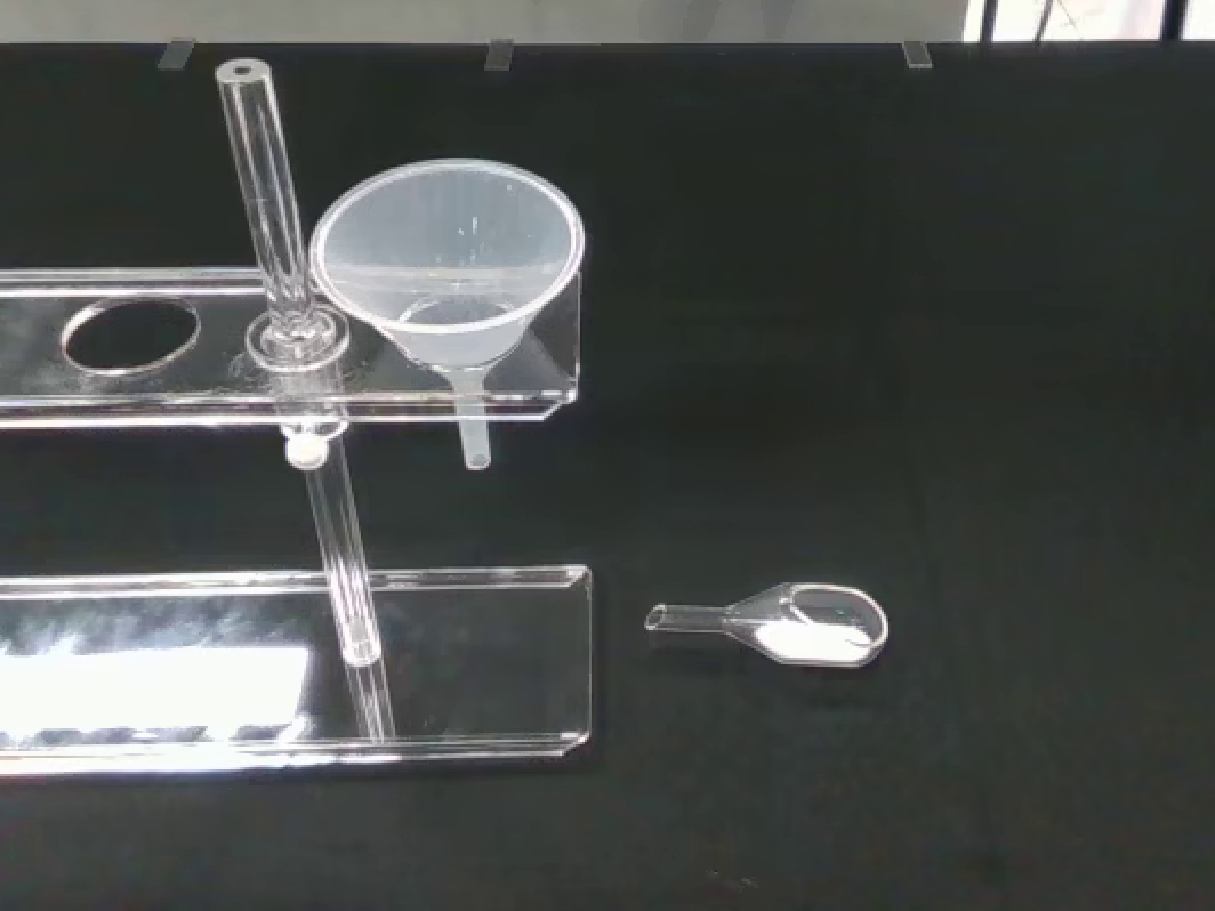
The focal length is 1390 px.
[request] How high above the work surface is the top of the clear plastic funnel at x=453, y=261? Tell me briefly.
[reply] Its top is 8.8 inches up.
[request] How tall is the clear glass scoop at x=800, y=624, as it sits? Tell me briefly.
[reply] It's 0.9 inches tall.
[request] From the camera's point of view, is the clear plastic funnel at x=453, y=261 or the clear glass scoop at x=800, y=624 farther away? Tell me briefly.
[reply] It's the clear glass scoop.
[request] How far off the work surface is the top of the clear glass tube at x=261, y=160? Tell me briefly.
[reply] Its top is 11.2 inches up.
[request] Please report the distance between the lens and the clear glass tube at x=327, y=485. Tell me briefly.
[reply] Its depth is about 21.0 inches.
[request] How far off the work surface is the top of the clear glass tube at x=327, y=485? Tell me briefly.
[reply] Its top is 5.0 inches up.
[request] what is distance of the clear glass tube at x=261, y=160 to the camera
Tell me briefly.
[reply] Maybe 17.5 inches.
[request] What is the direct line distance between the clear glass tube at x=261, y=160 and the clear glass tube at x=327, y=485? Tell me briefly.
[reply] Close to 5.6 inches.
